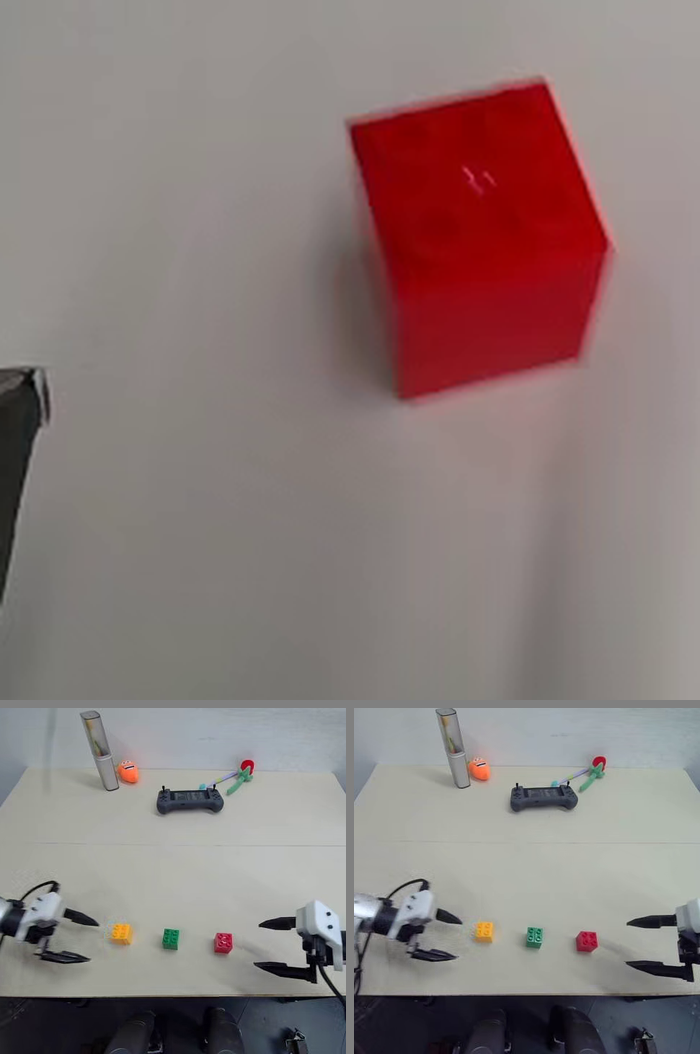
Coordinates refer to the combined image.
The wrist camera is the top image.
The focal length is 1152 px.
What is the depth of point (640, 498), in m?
0.170
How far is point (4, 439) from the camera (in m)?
0.093
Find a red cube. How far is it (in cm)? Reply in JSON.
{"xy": [478, 233], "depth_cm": 15.1}
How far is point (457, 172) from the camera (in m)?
0.155
